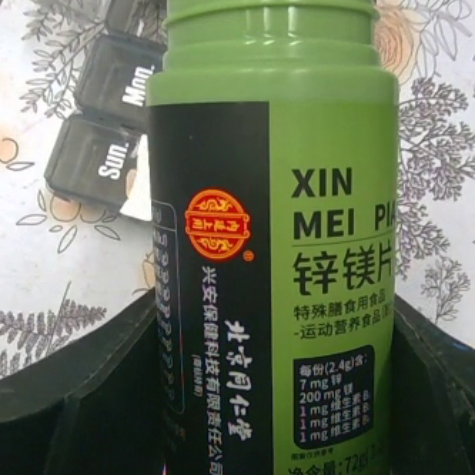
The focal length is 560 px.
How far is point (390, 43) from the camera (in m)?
0.22
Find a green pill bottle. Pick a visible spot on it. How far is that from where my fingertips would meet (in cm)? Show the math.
Where the fingertips would meet: at (277, 299), depth: about 14.9 cm
Green pill bottle: at (273, 126), depth: about 8.8 cm
Ahead = object depth - fingertip depth = 8.8 - 14.9 = -6.1 cm
Right of the fingertips: about 0.0 cm
Down from the fingertips: about -3.5 cm
Total distance = sqrt(ahead^2 + right^2 + down^2) = sqrt((-6.1)^2 + 0.0^2 + (-3.5)^2) = 7.0 cm
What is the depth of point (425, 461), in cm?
9.2
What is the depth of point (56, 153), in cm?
18.0
